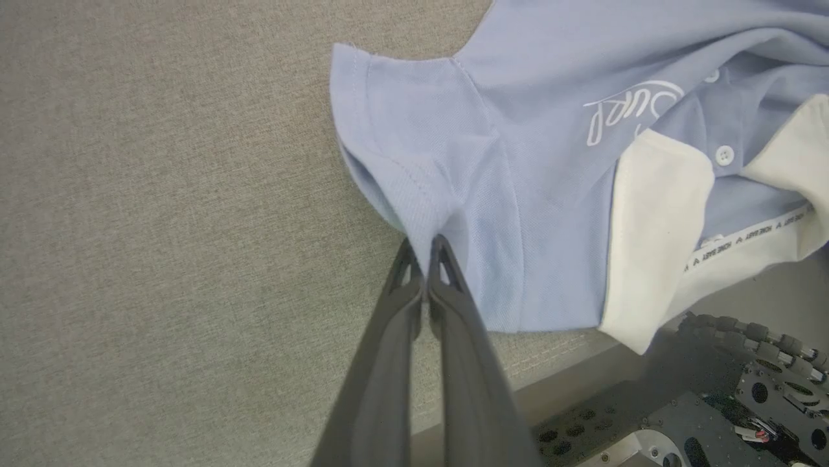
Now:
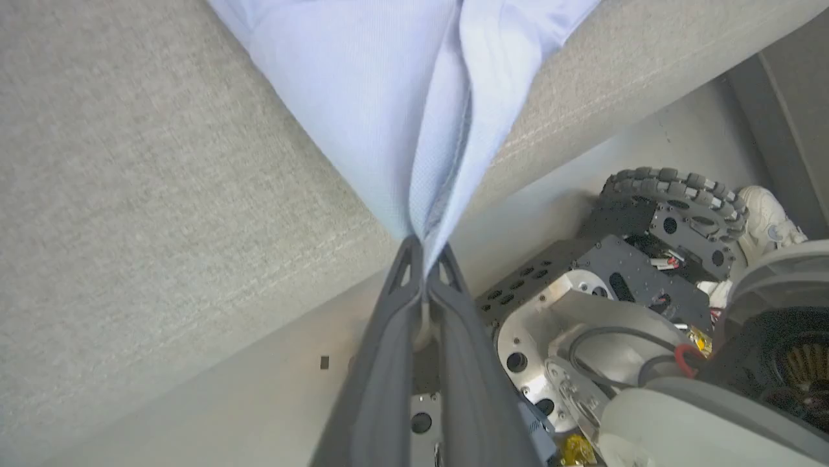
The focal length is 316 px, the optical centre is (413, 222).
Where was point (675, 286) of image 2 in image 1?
[763, 463]
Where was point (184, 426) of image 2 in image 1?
out of view
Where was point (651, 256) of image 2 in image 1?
[735, 423]
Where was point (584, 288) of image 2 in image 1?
[655, 453]
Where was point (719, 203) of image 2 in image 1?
[819, 377]
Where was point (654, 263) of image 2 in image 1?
[738, 432]
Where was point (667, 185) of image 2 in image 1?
[756, 345]
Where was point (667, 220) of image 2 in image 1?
[756, 386]
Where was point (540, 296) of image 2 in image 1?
[602, 455]
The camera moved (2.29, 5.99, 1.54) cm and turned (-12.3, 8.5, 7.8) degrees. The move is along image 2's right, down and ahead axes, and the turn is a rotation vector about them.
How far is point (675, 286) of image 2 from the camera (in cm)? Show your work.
In image 1: (763, 463)
Lens distortion: too large to triangulate
Depth: about 44.5 cm
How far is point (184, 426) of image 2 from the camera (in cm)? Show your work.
In image 1: out of view, so can't triangulate
Depth: about 44.7 cm
